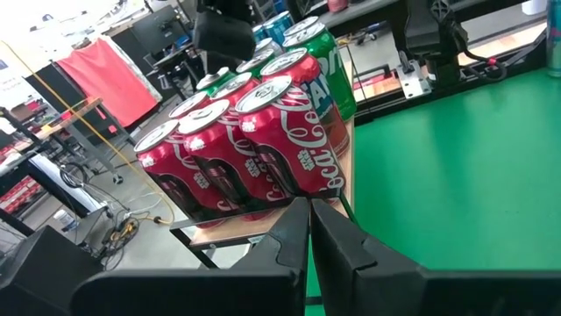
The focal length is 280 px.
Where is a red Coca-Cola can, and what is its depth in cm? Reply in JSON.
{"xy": [281, 126], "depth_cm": 22.2}
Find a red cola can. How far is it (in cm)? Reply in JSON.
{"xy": [219, 147], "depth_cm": 25.3}
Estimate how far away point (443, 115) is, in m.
0.534
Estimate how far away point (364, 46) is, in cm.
315.7
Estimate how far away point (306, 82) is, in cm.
27.5
